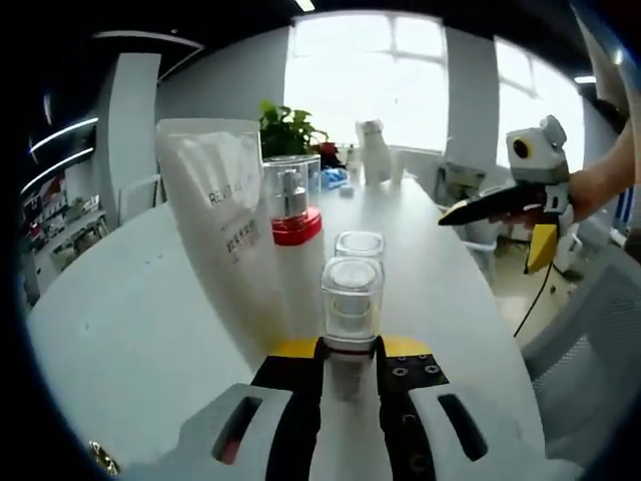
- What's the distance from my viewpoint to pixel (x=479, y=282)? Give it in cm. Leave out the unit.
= 27.3
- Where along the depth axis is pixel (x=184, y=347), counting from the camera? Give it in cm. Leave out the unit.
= 16.2
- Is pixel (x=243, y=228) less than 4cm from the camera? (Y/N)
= N
